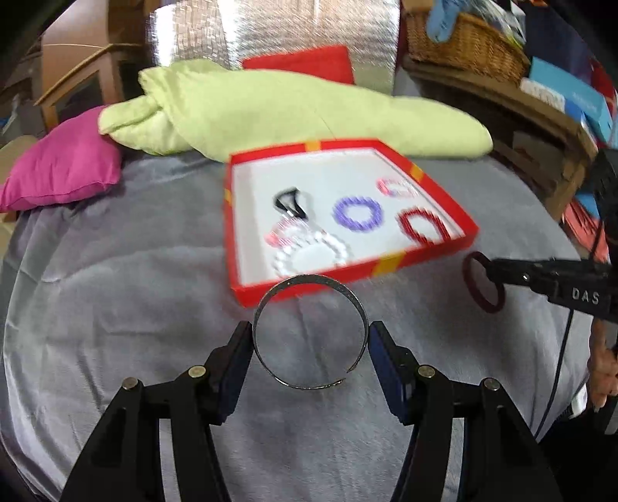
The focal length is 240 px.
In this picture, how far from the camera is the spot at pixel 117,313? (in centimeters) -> 18.6cm.
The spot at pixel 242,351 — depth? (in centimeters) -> 9.2cm.
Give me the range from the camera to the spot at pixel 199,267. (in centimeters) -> 22.8cm.
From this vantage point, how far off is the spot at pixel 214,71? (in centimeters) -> 36.7cm.
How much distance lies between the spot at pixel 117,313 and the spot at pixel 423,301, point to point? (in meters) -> 0.305m.
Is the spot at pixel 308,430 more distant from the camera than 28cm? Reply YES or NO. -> NO.
